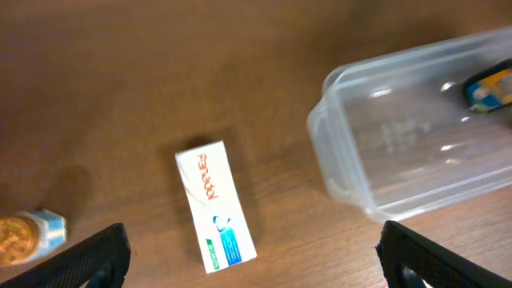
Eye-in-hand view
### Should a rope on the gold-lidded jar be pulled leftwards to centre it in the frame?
no

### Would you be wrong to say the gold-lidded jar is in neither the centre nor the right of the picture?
no

